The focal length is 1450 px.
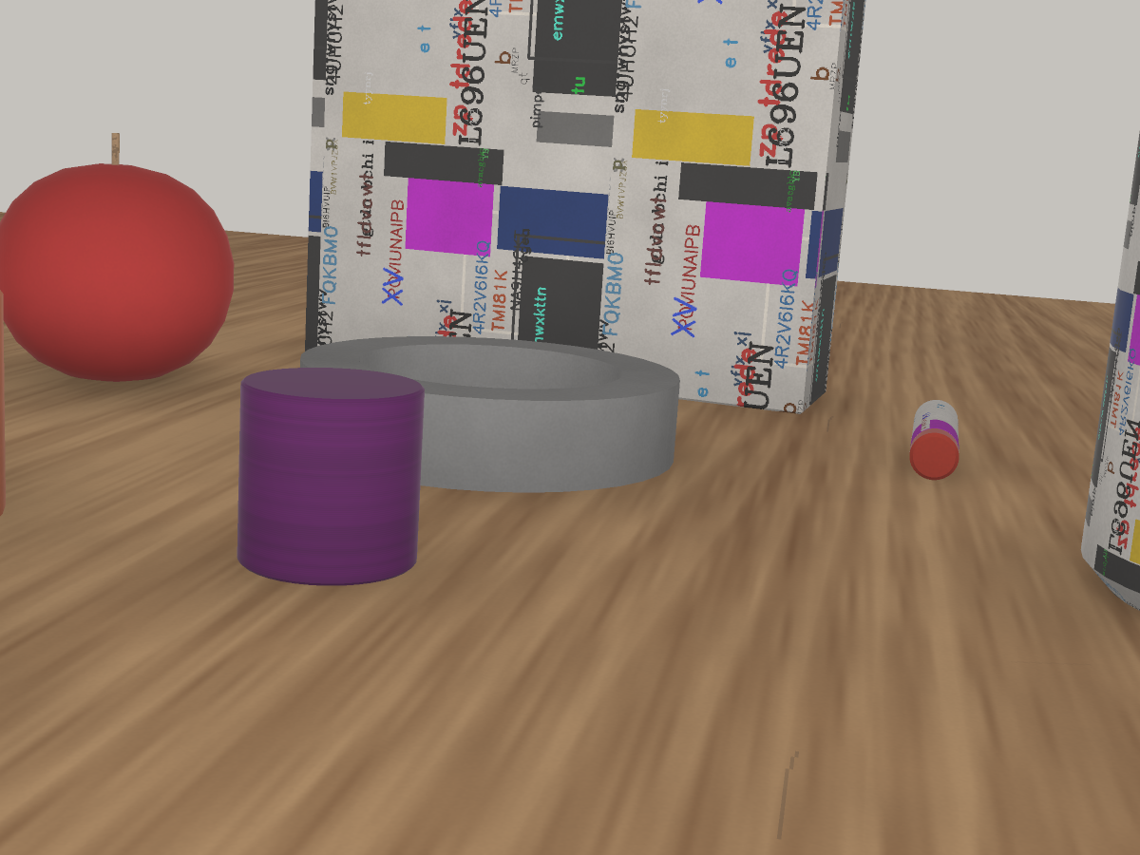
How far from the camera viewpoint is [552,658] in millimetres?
255

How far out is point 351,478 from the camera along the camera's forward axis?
0.28 metres

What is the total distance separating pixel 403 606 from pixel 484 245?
276 millimetres

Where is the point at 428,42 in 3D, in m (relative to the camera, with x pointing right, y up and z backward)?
(-0.051, 0.141, -0.528)

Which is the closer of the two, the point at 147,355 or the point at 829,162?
the point at 147,355

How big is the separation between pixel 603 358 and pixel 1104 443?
170 mm

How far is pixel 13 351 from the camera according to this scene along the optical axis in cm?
52.8

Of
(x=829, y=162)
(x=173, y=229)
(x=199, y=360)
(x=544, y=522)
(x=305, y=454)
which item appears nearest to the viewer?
(x=305, y=454)

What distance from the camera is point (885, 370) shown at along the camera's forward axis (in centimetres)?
62.2

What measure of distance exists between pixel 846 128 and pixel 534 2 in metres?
0.12

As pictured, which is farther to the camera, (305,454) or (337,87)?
(337,87)

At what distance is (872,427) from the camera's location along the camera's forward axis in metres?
0.49

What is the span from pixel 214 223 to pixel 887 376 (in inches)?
11.26

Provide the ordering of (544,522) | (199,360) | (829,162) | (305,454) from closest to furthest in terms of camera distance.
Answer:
(305,454), (544,522), (829,162), (199,360)

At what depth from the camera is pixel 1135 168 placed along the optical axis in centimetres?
30.8

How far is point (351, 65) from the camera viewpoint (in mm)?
539

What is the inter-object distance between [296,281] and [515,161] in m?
0.32

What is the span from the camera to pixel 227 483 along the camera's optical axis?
36.0cm

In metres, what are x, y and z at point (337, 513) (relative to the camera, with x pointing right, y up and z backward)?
(-0.045, -0.017, -0.283)

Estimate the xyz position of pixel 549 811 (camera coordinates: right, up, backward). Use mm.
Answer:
(-3, -52, -197)

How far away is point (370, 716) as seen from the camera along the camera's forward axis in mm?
225

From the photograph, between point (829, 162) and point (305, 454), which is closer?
point (305, 454)

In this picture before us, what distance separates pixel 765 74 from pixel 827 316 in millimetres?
94
